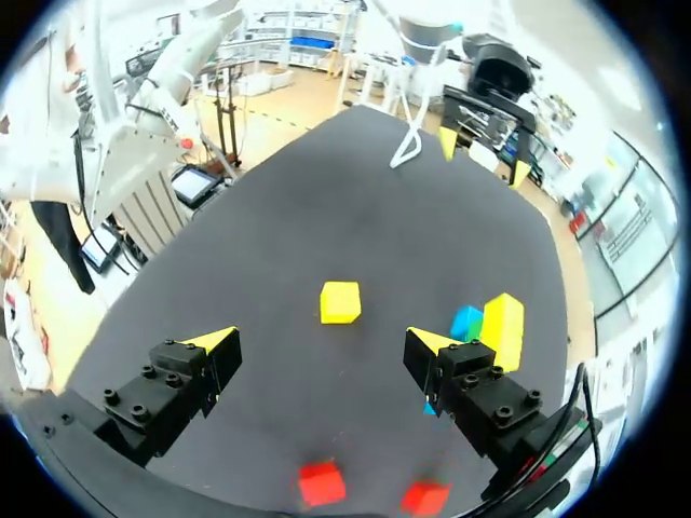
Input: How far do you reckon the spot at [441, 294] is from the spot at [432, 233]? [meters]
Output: approx. 0.094 m
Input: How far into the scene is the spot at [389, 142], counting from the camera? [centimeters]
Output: approx. 43.0 cm
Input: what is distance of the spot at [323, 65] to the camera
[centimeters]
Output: approx. 321.7 cm
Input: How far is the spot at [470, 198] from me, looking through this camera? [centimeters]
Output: approx. 38.0 cm
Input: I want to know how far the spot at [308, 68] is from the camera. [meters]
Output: approx. 3.393 m
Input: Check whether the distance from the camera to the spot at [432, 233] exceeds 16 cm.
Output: yes
